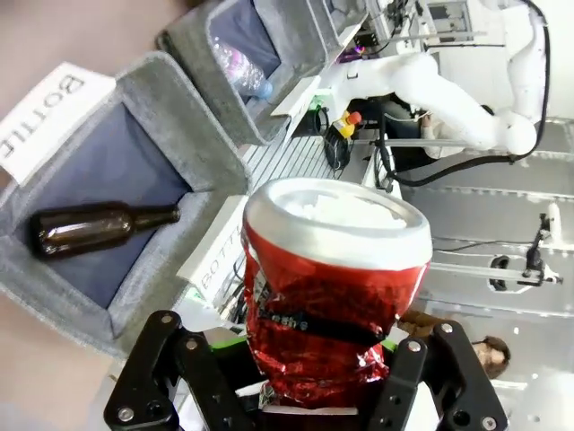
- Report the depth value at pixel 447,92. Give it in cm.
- 72.4 centimetres.
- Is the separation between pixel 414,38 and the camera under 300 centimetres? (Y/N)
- Y.
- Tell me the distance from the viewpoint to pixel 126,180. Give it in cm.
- 38.2 centimetres.
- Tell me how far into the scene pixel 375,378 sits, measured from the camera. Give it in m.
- 0.093 metres.
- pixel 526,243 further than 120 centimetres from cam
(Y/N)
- Y.
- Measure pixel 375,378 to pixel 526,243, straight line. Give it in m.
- 3.164 metres.
